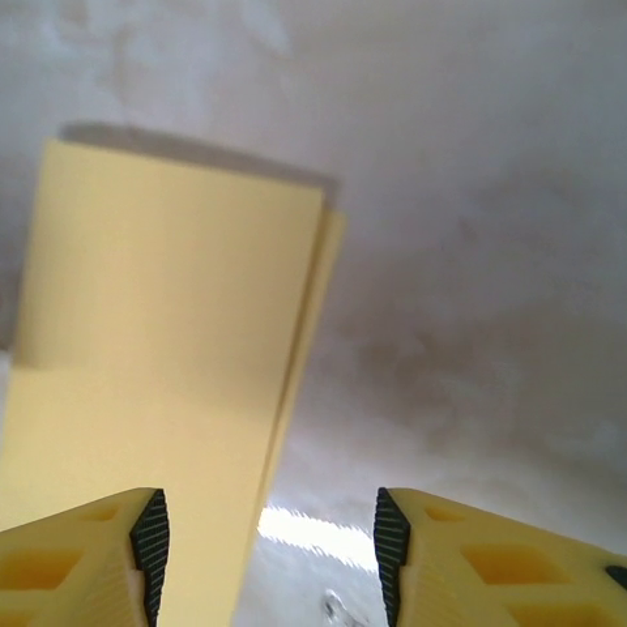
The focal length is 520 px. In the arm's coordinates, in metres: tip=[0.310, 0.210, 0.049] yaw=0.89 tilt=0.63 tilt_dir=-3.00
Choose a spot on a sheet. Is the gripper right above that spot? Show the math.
Sheet: pixel (165, 327)
Going straight down, the gripper lands at: (343, 457)
Error right in the image ≈ -0.053 m
Error up in the image ≈ 0.030 m
Image right, in the arm's axes = (cos(yaw), sin(yaw)) = (cos(0.89), sin(0.89)) = (0.629, 0.777)
Image up, in the arm's axes = (-sin(yaw), cos(yaw)) = (-0.777, 0.629)
Move = error right · image right + error up · image up = -0.053 · (0.629, 0.777) + 0.030 · (-0.777, 0.629) = (-0.057, -0.022) m
Target = tip + move = (0.310, 0.210) + (-0.057, -0.022) = (0.253, 0.188) m
Distance to move = √((-0.057)² + (-0.022)²) = 0.061 m
Lined up (within 0.02 m)? 0.061 ≥ 0.02, so no
